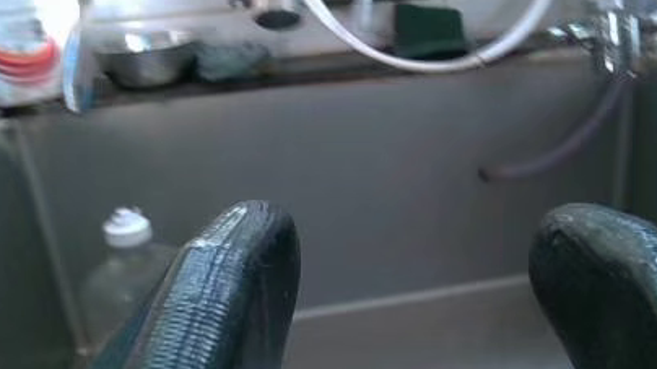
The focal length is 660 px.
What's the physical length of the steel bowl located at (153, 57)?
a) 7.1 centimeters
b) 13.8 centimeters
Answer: a)
